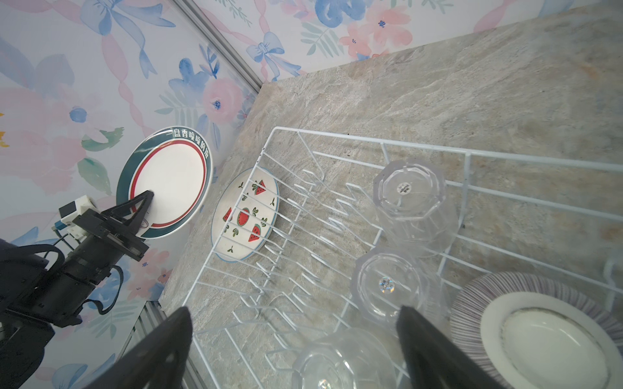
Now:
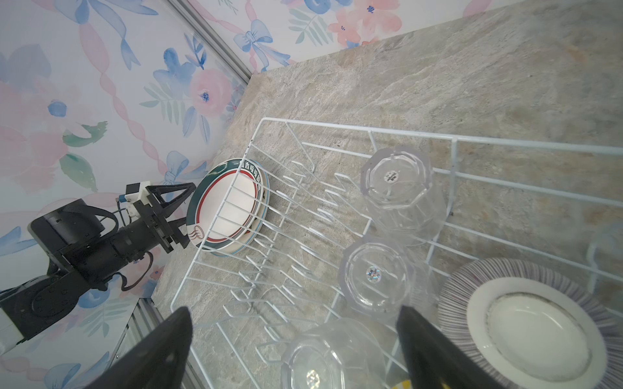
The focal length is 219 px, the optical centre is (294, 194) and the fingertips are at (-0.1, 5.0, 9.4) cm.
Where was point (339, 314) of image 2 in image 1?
[349, 324]
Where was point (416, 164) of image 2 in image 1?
[429, 177]
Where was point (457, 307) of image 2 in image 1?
[470, 320]
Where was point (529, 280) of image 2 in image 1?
[544, 296]
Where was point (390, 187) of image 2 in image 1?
[401, 197]
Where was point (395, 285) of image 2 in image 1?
[407, 297]
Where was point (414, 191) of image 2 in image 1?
[427, 203]
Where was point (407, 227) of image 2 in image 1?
[419, 239]
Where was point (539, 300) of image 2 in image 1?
[555, 316]
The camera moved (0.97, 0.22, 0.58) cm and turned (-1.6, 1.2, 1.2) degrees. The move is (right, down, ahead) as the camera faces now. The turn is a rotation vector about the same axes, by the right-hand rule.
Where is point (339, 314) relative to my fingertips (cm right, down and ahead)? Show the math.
In image 1: (349, 324)
Lens distortion: small
Corrected for the turn = (349, 324) rotated by (1.6, -1.2, -1.2) degrees = (346, 314)
Parallax in x = 346 - 339 = 7 px, too small to triangulate
Estimated depth ≈ 30.3 cm
Right of the camera ≈ 6.2 cm
Down from the camera ≈ 15.6 cm
Offset = (right, down, depth) - fingertips = (6.2, 15.6, 30.3) - (-0.1, 5.0, 9.4) = (6.3, 10.6, 20.9) cm
Between the fingers? no
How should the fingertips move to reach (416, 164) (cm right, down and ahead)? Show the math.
In image 1: (429, 177)
Lens distortion: small
Corrected for the turn = (429, 177) rotated by (1.6, -1.2, -1.2) degrees = (423, 168)
Parallax in x = 423 - 416 = 7 px, too small to triangulate
Estimated depth ≈ 20.4 cm
Right of the camera ≈ 11.4 cm
Down from the camera ≈ -2.6 cm
Offset = (right, down, depth) - fingertips = (11.4, -2.6, 20.4) - (-0.1, 5.0, 9.4) = (11.5, -7.6, 11.0) cm
Between the fingers? no
